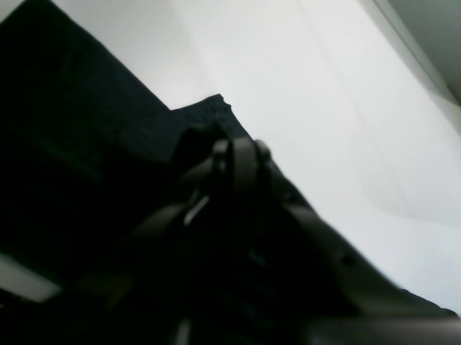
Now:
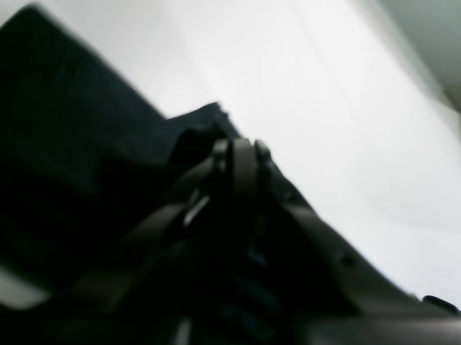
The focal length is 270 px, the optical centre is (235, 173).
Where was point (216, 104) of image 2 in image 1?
[217, 97]
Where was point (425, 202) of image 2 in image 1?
[427, 197]
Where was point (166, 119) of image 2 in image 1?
[170, 110]
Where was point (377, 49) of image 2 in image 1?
[380, 43]
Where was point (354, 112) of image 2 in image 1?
[356, 107]
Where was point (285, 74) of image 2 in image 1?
[288, 69]
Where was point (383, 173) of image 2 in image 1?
[385, 168]
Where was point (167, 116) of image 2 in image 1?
[170, 107]
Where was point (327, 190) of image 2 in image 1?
[329, 184]
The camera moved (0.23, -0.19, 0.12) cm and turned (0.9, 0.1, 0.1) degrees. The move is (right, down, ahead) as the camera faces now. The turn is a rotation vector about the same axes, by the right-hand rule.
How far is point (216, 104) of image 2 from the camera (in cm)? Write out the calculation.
In image 1: (217, 97)
Lens distortion: small
Without the rotation = (217, 97) rotated by (-0.9, -0.1, -0.1) degrees = (216, 102)
Shift in y = 102 - 104 = -2 px, too small to triangulate
Depth ≈ 27.0 cm
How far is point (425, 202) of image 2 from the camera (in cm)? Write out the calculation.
In image 1: (427, 197)
Lens distortion: small
Without the rotation = (427, 197) rotated by (-0.9, -0.1, -0.1) degrees = (427, 201)
Shift in x = 427 - 425 = 2 px, too small to triangulate
Depth ≈ 47.4 cm
